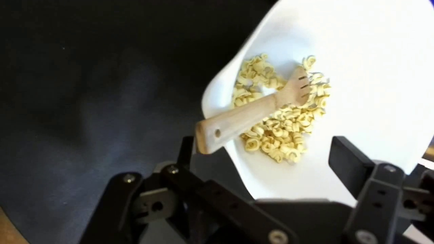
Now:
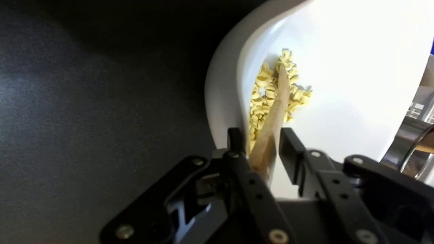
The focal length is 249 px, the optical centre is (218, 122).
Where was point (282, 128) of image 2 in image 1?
moved
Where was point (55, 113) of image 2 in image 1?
[128, 136]
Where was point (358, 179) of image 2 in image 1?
on the gripper
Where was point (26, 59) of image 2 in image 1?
[106, 102]
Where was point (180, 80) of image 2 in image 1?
hidden
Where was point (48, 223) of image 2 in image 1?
hidden
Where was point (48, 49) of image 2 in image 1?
[118, 92]
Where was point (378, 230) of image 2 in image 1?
on the gripper
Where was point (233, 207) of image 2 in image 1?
on the gripper
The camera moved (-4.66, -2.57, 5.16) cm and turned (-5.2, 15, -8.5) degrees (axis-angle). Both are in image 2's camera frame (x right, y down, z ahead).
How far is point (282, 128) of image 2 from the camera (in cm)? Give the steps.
Match in image 1: it moved, so can't triangulate
Depth by eye: about 17.2 cm
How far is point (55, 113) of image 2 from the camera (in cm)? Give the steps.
Match in image 1: (128, 136)
Lens distortion: small
Corrected for the turn = (128, 136) rotated by (5.2, -15, 8.5) degrees = (45, 93)
Disparity in y = 93 - 113 = -20 px
Pixels from centre = 93 - 122 = -29 px
Depth = (focal length * move down - pixels from centre * move ahead) / disparity = (249 * (-2.57) - (-29) * 5.16) / (-20) = (-639.93 - (-149.64)) / (-20) = -490.29 / (-20) = 24.5 cm
